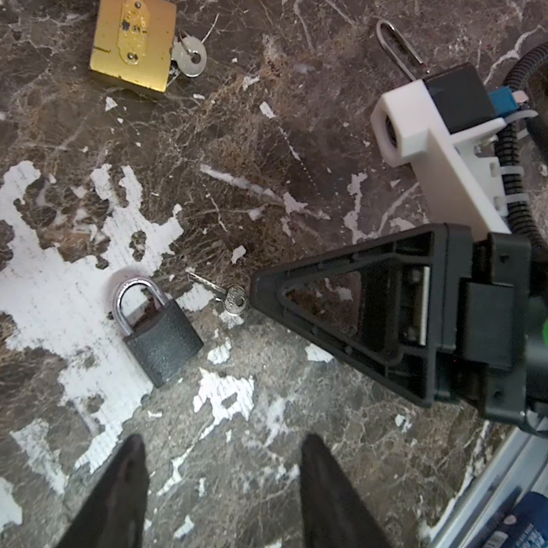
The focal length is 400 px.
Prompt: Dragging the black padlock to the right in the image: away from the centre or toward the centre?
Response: Toward the centre.

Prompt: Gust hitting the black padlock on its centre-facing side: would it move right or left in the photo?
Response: Left.

